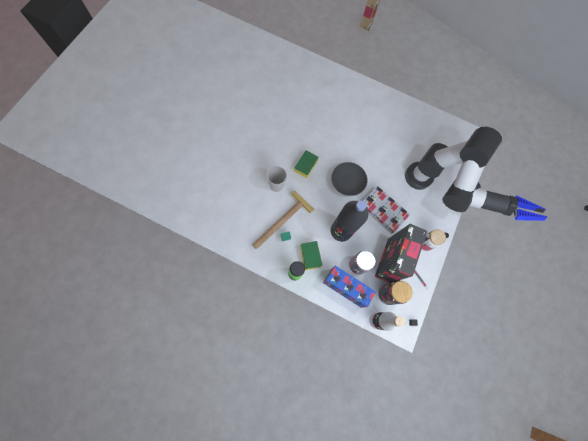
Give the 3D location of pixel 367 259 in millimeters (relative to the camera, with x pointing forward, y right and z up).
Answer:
(1173, 260, -140)

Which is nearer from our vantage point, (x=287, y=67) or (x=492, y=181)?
(x=287, y=67)

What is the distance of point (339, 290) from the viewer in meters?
1.181

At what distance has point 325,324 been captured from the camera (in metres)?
2.062

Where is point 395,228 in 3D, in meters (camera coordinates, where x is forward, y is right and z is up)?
(1.290, 0.397, -0.030)

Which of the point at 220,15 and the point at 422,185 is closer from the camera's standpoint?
the point at 422,185

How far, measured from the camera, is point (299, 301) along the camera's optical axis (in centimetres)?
209.2

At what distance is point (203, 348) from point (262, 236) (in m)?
1.089

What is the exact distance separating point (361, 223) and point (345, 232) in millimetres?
106

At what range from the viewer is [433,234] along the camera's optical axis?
120.9cm

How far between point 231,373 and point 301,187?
126.0cm

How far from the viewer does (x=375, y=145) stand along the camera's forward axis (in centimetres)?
143.3

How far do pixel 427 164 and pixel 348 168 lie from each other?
0.306 meters

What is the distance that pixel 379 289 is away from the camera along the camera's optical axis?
124.2 cm

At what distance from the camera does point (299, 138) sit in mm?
1418

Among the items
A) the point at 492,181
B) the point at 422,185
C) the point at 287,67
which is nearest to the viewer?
the point at 422,185

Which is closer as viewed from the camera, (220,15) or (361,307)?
(361,307)

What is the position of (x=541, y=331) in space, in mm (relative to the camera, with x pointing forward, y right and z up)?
(2135, 1598, -715)

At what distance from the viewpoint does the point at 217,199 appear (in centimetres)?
131.7

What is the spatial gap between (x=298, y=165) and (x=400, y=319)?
2.291ft

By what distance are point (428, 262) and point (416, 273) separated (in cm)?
7.4

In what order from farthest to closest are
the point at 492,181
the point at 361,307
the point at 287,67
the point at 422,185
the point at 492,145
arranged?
the point at 492,181 → the point at 287,67 → the point at 422,185 → the point at 361,307 → the point at 492,145

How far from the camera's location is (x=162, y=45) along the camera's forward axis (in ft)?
4.955
